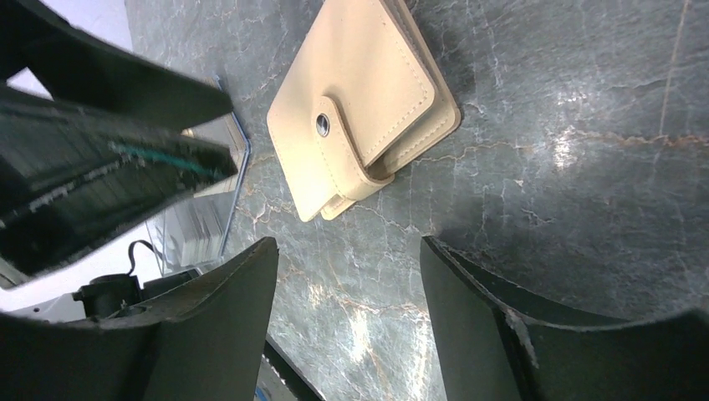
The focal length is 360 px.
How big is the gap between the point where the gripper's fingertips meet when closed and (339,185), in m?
0.027

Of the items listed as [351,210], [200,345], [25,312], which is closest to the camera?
[200,345]

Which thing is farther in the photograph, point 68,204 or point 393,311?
point 393,311

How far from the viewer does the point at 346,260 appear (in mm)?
205

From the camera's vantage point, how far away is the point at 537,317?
0.067 metres

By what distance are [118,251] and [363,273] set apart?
743 millimetres

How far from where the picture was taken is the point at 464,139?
13.0cm

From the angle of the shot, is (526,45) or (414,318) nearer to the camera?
(526,45)

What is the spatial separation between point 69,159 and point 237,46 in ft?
0.630

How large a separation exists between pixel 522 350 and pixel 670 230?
0.058 m

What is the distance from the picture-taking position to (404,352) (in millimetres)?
180

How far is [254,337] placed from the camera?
0.371 feet

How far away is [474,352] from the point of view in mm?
87

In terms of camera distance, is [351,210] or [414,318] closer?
[414,318]

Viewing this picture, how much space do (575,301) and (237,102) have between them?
26.6cm

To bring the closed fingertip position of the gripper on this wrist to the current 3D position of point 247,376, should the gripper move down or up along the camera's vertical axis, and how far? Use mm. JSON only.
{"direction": "down", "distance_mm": 34}

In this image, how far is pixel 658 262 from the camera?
9.1 centimetres

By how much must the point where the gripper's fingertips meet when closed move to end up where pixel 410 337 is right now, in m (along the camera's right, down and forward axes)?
(0.029, 0.048, 0.025)

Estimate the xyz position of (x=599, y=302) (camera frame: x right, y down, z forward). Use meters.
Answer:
(0.072, 0.029, 0.104)

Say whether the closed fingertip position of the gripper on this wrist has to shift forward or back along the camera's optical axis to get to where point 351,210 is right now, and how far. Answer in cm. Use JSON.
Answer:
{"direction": "forward", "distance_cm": 4.3}

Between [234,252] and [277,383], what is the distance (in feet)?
0.439

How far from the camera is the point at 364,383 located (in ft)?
0.710

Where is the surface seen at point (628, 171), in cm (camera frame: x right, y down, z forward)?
(7.1, -0.8, 9.3)

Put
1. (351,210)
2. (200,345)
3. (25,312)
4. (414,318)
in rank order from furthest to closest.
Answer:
(25,312) > (351,210) > (414,318) > (200,345)

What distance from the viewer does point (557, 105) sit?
0.103 m

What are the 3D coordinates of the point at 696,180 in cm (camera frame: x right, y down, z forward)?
(7.9, -0.5, 8.3)
